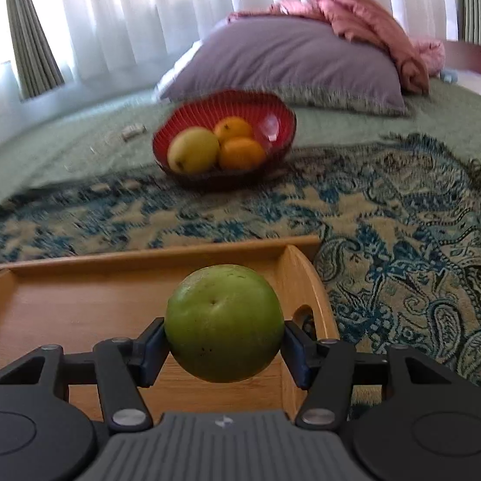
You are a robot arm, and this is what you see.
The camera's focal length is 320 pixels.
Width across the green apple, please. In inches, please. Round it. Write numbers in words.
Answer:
Two inches
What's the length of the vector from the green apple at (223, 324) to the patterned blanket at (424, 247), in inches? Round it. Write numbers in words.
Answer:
Ten inches
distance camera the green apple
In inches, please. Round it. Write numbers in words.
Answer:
Four inches
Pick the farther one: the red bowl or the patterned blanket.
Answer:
The red bowl
